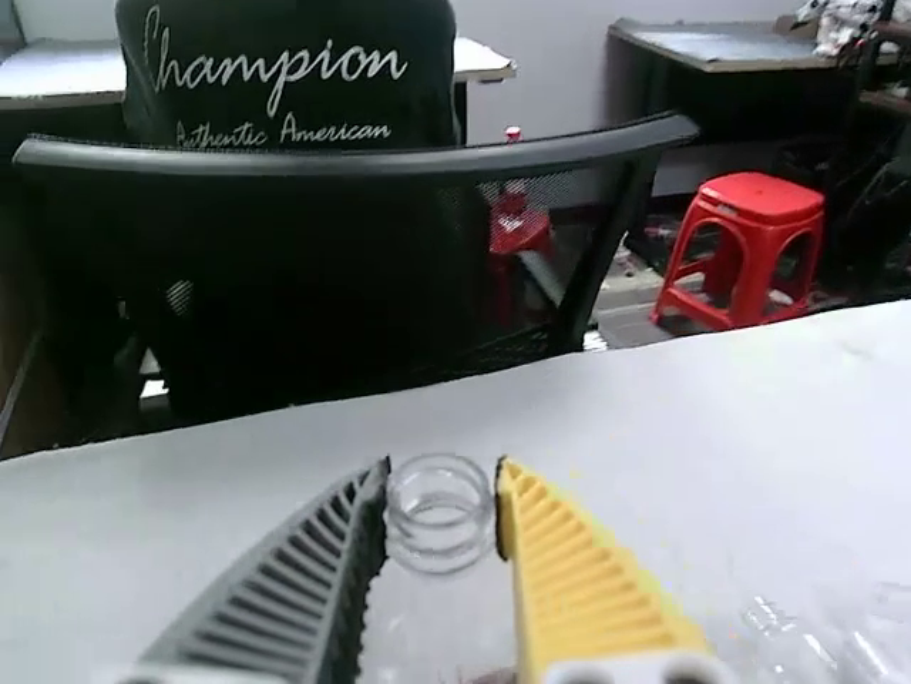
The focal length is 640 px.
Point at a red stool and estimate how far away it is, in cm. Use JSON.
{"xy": [760, 213], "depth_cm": 151.7}
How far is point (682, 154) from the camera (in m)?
2.165
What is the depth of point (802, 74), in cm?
201.6
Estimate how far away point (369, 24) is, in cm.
76.8
